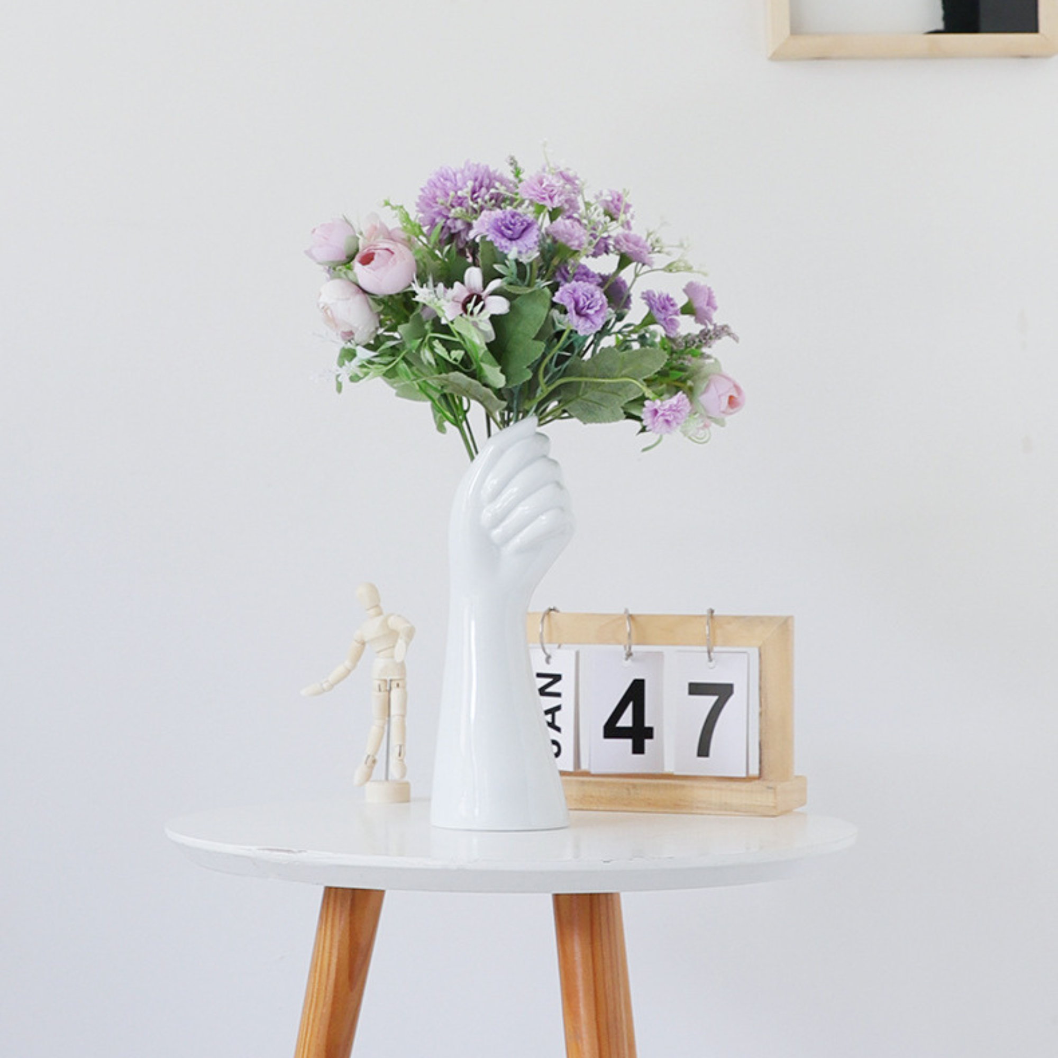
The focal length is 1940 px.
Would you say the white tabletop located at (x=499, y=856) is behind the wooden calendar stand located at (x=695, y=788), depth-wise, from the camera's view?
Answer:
No.
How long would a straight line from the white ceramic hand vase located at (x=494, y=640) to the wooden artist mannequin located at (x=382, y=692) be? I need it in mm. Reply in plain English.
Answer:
The estimated distance from the wooden artist mannequin located at (x=382, y=692) to the white ceramic hand vase located at (x=494, y=640) is 163 mm.
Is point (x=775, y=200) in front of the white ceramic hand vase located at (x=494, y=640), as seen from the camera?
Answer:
No.
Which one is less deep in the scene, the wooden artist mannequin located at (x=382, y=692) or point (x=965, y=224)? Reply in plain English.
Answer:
Looking at the wooden artist mannequin located at (x=382, y=692) and point (x=965, y=224), what sits nearer the lens is the wooden artist mannequin located at (x=382, y=692).
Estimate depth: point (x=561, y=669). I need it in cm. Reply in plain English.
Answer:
The estimated depth of point (x=561, y=669) from the camera is 138.4 cm.
